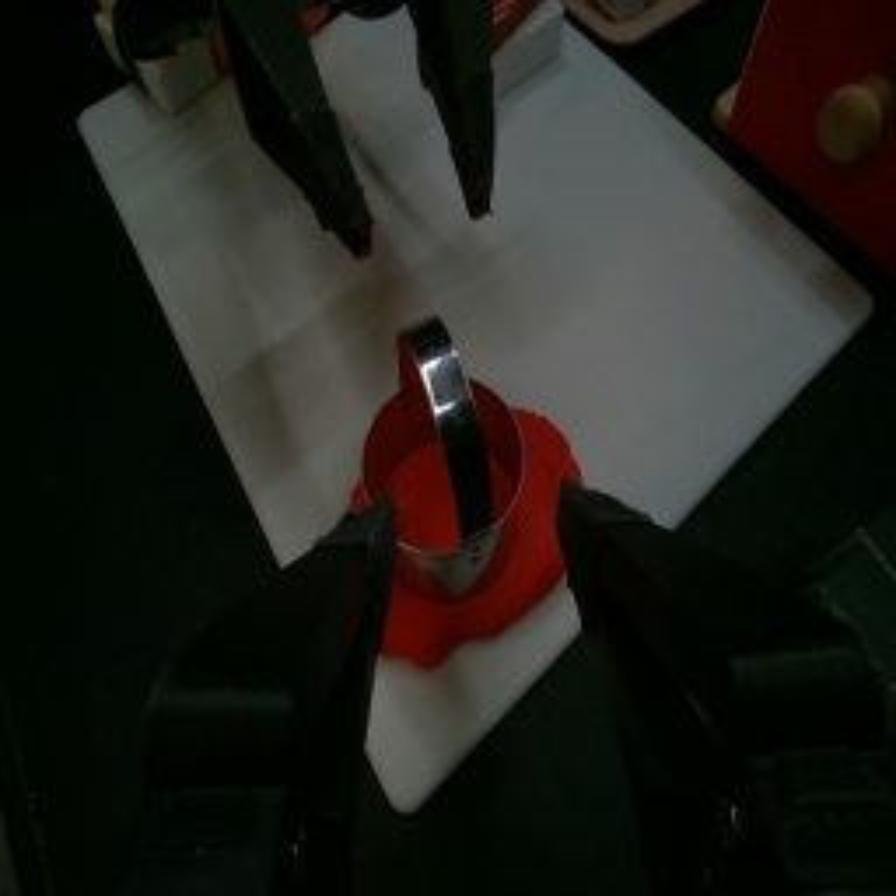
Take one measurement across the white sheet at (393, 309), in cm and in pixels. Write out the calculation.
Real size ≈ 27.6 cm
Opposite edges: (205, 396), (720, 159)
Apparent size = sqrt((720 - 205)^2 + (396 - 159)^2) = 567 px
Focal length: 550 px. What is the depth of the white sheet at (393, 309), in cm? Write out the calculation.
Distance = focal length * real size / apparent size = 550 * 27.6 / 567 = 26.8 cm
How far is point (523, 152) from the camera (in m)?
0.30
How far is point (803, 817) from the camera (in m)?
0.07
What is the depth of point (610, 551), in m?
0.11
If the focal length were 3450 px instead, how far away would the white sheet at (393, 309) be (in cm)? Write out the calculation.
Distance = focal length * real size / apparent size = 3450 * 27.6 / 567 = 167.9 cm
